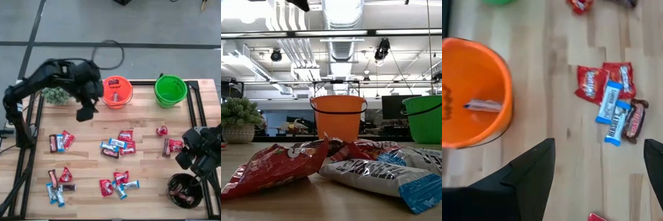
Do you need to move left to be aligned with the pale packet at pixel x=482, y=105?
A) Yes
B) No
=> A) Yes
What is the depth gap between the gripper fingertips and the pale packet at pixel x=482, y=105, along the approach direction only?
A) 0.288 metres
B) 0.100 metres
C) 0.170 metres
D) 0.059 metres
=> A) 0.288 metres
